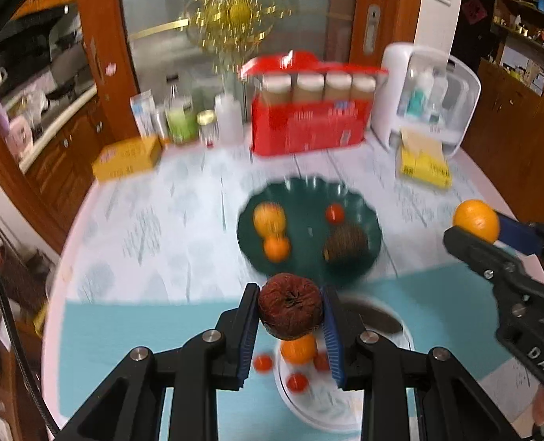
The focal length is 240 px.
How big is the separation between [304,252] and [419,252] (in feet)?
0.706

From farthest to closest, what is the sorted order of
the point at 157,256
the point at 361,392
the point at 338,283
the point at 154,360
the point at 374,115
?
the point at 374,115
the point at 157,256
the point at 338,283
the point at 361,392
the point at 154,360

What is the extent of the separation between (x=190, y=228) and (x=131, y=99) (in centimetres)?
44.2

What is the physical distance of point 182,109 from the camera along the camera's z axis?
1.695 feet

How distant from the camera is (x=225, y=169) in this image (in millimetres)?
530

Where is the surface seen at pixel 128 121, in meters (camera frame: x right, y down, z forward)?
(-0.432, -0.300, 0.591)

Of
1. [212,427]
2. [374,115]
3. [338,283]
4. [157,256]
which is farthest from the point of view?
[374,115]

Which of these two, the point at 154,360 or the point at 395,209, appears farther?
the point at 395,209

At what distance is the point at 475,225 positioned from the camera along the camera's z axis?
0.344ft

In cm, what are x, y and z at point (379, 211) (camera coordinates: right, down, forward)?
(21.0, -1.9, 44.3)

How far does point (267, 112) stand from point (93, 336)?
51.7 centimetres

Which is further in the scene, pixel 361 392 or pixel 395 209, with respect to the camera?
pixel 395 209

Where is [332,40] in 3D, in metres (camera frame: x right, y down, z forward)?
(0.160, -0.507, 0.527)

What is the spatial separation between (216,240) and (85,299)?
0.284 m

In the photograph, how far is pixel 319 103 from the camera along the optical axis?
442mm

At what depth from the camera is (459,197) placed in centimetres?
46.9

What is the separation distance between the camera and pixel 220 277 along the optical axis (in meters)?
0.365

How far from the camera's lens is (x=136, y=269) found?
37.4 cm

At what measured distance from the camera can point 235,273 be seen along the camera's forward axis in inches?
14.53

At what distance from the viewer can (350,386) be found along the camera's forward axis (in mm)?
62

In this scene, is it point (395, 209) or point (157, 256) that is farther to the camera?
point (395, 209)

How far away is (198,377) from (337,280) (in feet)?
1.015

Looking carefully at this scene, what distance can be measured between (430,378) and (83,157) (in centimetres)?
174.1
